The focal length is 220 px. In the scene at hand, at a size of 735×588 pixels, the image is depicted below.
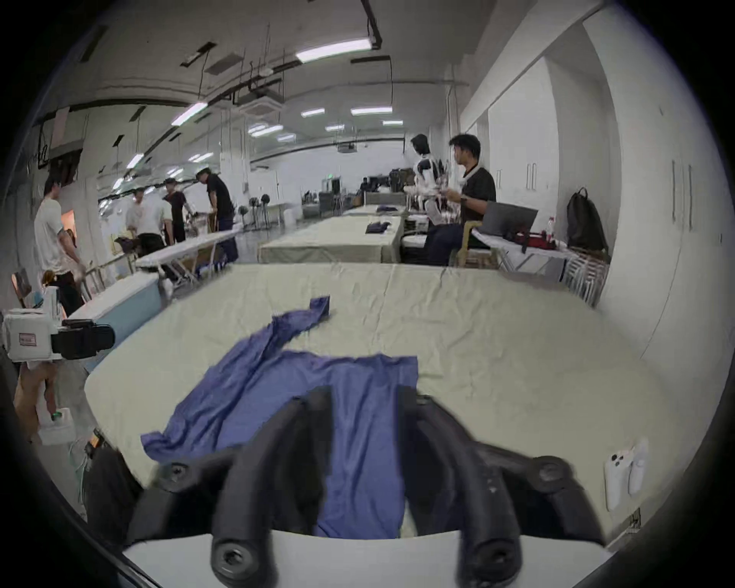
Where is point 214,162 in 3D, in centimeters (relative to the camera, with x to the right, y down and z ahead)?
(-595.4, -517.7, 601.7)

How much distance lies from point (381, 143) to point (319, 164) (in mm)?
2287

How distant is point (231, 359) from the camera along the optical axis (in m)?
0.47

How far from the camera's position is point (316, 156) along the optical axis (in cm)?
651.8

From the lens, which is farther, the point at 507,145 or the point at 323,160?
the point at 323,160

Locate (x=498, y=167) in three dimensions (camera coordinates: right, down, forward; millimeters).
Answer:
(1744, -1707, 2237)

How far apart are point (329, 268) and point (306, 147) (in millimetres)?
7675

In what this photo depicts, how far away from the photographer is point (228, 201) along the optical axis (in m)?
2.55

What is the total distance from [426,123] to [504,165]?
570.8 cm

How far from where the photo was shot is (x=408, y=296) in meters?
0.79

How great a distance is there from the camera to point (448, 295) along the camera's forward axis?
2.580 ft

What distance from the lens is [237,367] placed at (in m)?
0.46

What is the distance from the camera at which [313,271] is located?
105.7 cm

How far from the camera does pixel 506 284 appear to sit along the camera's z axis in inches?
33.65

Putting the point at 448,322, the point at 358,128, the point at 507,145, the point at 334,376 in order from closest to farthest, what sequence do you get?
the point at 334,376 < the point at 448,322 < the point at 507,145 < the point at 358,128

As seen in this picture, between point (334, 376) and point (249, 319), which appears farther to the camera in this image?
point (249, 319)

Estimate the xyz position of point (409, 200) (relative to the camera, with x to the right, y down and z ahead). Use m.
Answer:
(1.094, -2.515, 5.358)

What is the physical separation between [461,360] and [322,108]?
27.062ft

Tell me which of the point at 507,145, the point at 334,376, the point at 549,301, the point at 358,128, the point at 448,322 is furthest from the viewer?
the point at 358,128

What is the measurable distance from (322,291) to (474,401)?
65.9 cm

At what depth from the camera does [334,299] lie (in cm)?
79.1

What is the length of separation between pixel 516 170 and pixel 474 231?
58.38 inches

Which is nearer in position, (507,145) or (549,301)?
(549,301)
